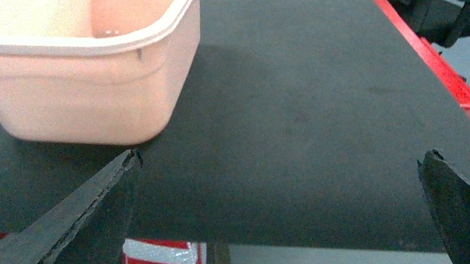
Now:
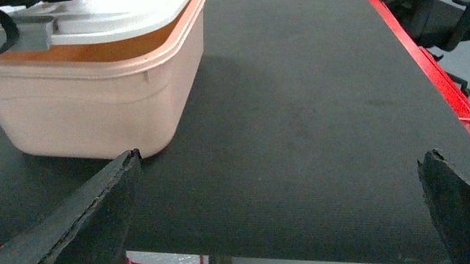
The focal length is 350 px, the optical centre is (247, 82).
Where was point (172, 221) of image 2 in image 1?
[167, 207]
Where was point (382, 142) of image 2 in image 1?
[383, 129]
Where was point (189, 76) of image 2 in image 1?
[186, 63]
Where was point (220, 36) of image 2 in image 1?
[217, 26]
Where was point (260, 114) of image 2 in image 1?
[258, 101]
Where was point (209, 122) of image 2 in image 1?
[206, 109]
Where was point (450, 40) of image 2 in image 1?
[449, 36]
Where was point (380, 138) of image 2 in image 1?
[381, 124]
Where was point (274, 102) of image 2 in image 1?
[273, 90]
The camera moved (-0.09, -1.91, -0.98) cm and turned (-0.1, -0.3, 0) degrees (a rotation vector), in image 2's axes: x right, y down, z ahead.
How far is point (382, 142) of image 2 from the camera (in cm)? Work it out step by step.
Same point in image 1: (383, 129)
Lens distortion: small
Corrected for the turn = (383, 129) rotated by (0.1, 0.3, 0) degrees = (385, 128)
Disparity in y = 128 - 142 = -14 px
Pixels from centre = 128 - 82 = 46 px
Depth = (focal length * move down - pixels from centre * move ahead) / disparity = (350 * (-1.91) - 46 * (-0.98)) / (-14) = (-668.5 - (-45.08)) / (-14) = -623.42 / (-14) = 44.5 cm
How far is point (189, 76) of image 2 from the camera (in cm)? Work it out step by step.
Same point in image 1: (186, 63)
Lens distortion: small
Corrected for the turn = (186, 63) rotated by (0.1, 0.3, 0) degrees = (188, 62)
Disparity in y = 62 - 76 = -14 px
Pixels from centre = 62 - 82 = -20 px
Depth = (focal length * move down - pixels from centre * move ahead) / disparity = (350 * (-1.91) - (-20) * (-0.98)) / (-14) = (-668.5 - 19.6) / (-14) = -688.1 / (-14) = 49.1 cm
